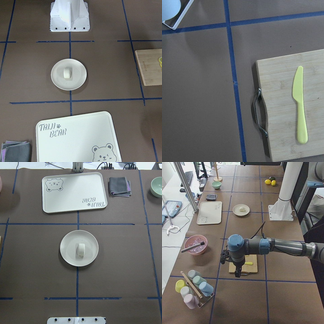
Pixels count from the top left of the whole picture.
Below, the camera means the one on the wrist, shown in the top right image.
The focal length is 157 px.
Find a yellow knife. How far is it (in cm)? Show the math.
Location: (299, 104)
Endpoints: (296, 69), (301, 143)
Apparent size = √((301 - 296)² + (143 - 69)²) = 74 px
Physical size ≈ 16.9 cm
Distance = focal length × physical size / apparent size = 157 × 16.9 / 74 = 35.9 cm
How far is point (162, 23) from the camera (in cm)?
35.7
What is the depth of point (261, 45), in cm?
36.1
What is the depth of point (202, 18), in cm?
35.8
